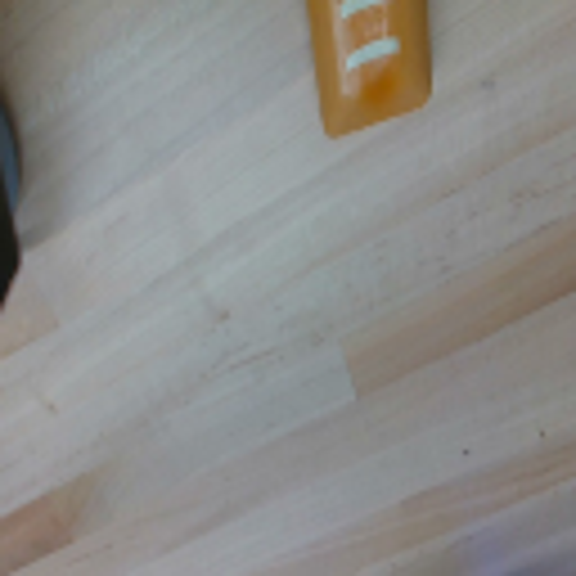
Depth estimate for the bread at (366, 56), please. Answer: The z-distance from the camera to the bread at (366, 56) is 226 millimeters.
camera to pixel (299, 366) distance pls Answer: Pixel (299, 366) is at a depth of 305 millimeters.
Tell me the distance between pixel (128, 474) and the bread at (366, 56). Answer: The distance separating pixel (128, 474) and the bread at (366, 56) is roughly 226 millimeters.
What is the depth value of pixel (335, 204)? Answer: From the lens, pixel (335, 204) is about 270 millimeters away.
Distance of pixel (128, 474) from the lens? Answer: Seen from the camera, pixel (128, 474) lies at a depth of 332 millimeters.
